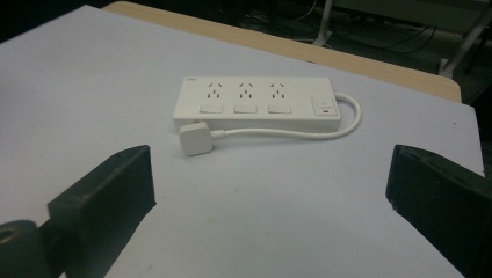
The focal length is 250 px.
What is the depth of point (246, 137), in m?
0.326
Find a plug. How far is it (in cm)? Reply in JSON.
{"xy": [195, 137], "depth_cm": 29.4}
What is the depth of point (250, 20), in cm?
186.8
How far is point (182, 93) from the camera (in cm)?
34.9
